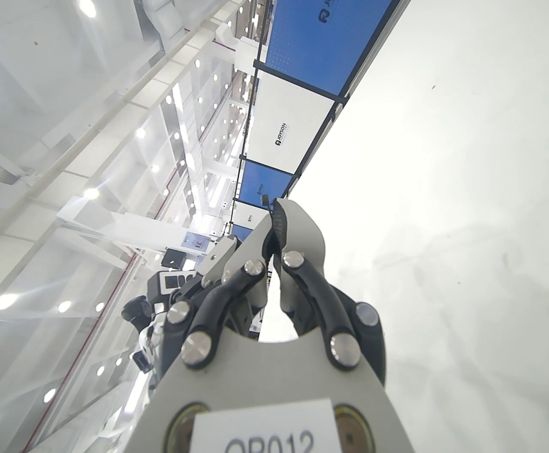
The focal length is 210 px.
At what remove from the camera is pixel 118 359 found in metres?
5.63

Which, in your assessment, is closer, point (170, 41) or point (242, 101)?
point (170, 41)

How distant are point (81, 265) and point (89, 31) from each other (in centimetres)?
481.5

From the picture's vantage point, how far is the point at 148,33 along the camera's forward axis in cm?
456.0

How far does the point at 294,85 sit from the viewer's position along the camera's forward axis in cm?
209.8

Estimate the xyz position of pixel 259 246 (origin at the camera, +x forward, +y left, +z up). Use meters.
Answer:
(0.103, 0.009, -0.015)

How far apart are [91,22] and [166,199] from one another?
4.18m

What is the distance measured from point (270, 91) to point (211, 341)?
2593 millimetres

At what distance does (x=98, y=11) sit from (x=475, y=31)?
6.16 meters

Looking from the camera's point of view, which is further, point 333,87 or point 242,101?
point 242,101

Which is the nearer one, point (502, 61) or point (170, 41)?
point (502, 61)

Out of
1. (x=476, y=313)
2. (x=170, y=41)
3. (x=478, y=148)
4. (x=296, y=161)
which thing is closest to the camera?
(x=476, y=313)

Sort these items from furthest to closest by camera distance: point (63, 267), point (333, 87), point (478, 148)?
1. point (63, 267)
2. point (333, 87)
3. point (478, 148)

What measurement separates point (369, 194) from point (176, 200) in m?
7.33

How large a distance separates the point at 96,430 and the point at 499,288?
8.70 metres

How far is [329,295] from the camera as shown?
0.07 metres

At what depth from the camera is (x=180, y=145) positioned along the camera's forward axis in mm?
6261

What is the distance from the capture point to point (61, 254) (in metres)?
4.01

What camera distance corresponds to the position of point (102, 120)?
4.07 m

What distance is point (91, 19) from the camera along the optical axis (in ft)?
11.44

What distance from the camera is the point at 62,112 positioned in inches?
140.84

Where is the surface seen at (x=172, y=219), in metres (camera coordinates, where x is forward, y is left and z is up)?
(6.560, 3.548, -0.079)

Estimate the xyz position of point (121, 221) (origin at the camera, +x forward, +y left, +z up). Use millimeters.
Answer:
(4400, 3583, -84)
